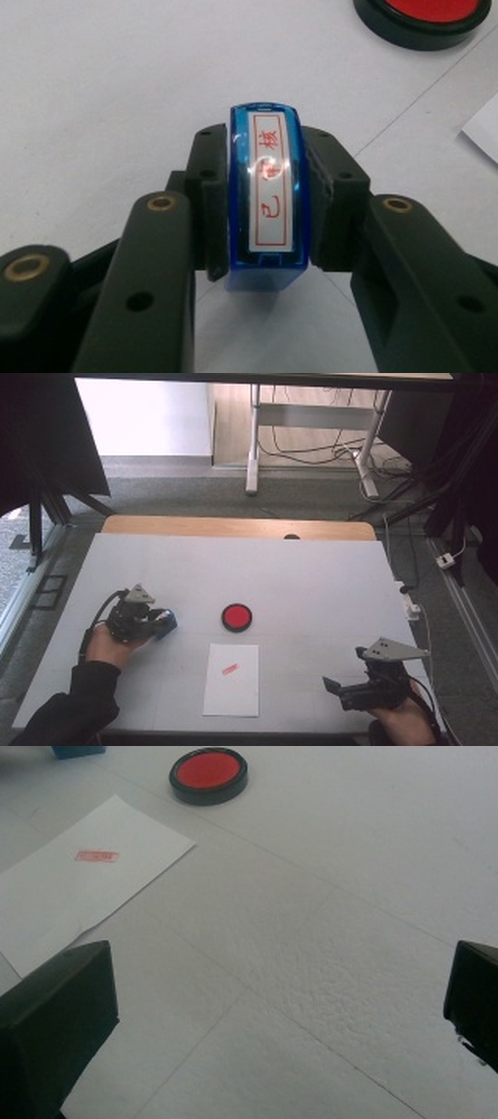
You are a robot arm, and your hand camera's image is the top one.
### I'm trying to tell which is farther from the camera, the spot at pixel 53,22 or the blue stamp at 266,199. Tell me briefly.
The more distant is the spot at pixel 53,22.

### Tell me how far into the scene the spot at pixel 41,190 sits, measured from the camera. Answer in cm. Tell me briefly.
That's 13.6 cm.

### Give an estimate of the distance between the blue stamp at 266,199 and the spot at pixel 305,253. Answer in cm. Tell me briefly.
It comes to 1.9 cm.

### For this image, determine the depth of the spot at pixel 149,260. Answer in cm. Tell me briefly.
Approximately 6.1 cm.

